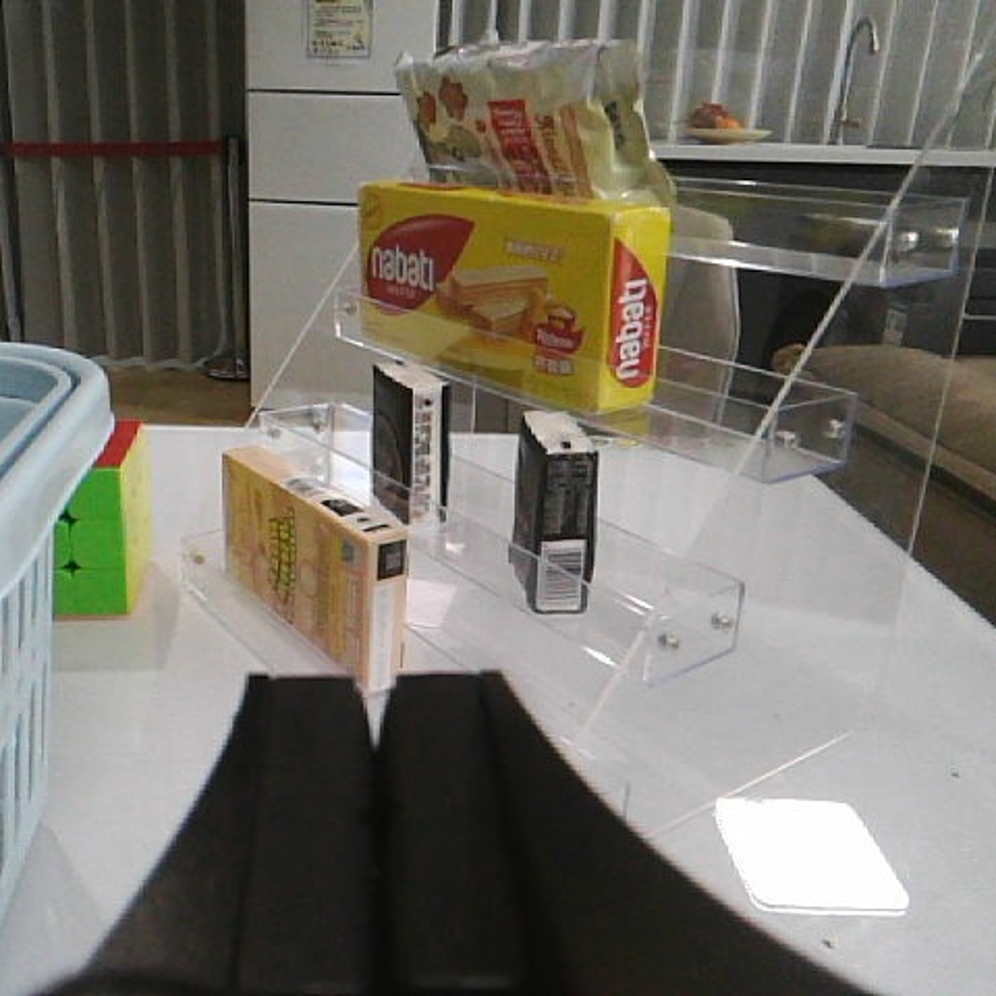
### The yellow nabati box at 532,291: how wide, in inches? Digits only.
3.6

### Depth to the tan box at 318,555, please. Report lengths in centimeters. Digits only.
51.2

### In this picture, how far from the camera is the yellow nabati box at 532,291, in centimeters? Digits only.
48.2

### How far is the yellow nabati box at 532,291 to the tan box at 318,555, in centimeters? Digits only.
16.5

